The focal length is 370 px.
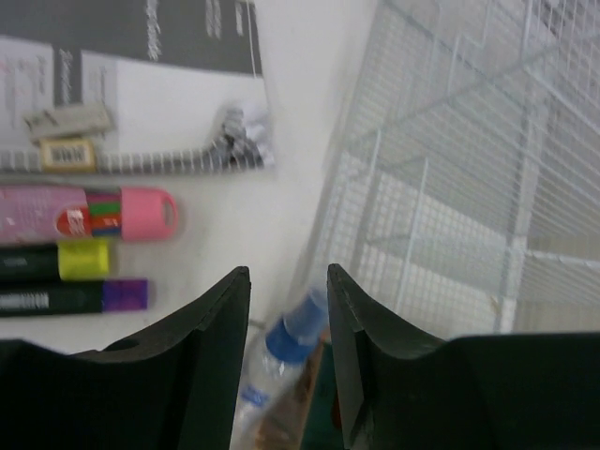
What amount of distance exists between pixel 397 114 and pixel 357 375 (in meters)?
0.428

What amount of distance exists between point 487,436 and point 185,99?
0.337 meters

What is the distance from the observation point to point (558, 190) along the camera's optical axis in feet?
1.765

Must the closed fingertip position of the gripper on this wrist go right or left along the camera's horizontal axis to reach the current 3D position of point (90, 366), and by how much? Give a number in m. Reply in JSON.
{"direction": "left", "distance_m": 0.019}

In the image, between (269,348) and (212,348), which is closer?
(212,348)

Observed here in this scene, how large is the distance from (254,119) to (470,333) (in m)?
0.380

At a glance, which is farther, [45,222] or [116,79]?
[116,79]

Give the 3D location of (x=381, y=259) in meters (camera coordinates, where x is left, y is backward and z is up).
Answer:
(-0.089, -0.418, -0.036)

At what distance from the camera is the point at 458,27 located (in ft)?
1.703

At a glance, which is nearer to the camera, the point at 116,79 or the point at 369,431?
the point at 369,431

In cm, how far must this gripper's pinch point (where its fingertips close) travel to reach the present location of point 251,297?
20.7

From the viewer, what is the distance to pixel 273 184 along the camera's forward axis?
367 mm

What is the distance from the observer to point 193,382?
7.3cm

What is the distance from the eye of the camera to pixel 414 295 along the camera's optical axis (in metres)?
0.437

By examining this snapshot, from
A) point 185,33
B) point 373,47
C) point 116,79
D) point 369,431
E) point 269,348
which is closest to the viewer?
point 369,431

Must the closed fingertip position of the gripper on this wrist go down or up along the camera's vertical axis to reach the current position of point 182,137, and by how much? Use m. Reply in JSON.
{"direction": "up", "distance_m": 0.094}

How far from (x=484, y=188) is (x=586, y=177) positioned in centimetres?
14.4

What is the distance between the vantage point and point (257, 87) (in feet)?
1.136

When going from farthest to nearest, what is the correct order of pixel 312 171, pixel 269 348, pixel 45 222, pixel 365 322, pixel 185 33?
pixel 312 171
pixel 185 33
pixel 45 222
pixel 269 348
pixel 365 322

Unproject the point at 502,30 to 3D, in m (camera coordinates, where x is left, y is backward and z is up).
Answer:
(-0.310, -0.564, 0.304)

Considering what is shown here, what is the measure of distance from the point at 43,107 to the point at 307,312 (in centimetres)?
25.4

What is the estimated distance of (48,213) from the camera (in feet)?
0.800

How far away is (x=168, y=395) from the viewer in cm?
6.0

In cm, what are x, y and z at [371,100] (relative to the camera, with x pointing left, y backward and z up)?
(-8.2, -43.5, 14.9)

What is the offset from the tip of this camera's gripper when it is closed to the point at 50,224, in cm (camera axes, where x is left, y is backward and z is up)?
(16.3, -9.6, 2.1)

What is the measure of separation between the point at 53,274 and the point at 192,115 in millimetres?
164

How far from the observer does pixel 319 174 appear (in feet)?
1.287
